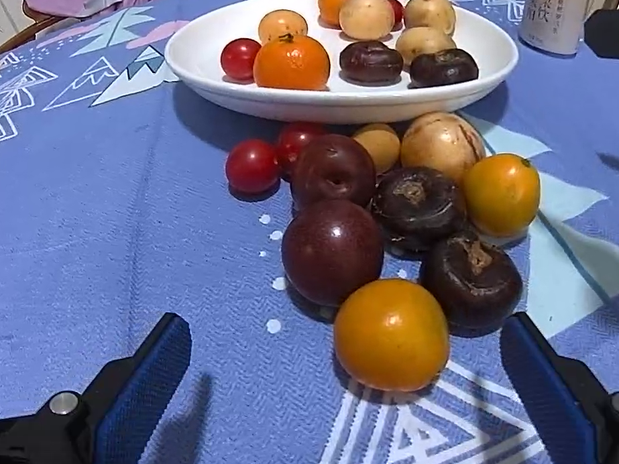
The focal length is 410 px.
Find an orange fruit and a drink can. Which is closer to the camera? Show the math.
Orange fruit: pixel (391, 334), depth: about 11.9 cm
Drink can: pixel (556, 7), depth: about 31.9 cm
Depths: 11.9 < 31.9
Closer to the camera: orange fruit
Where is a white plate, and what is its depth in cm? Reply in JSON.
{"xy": [217, 88], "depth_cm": 20.0}
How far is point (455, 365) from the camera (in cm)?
14.3
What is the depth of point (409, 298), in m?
0.125
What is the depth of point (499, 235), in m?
0.179
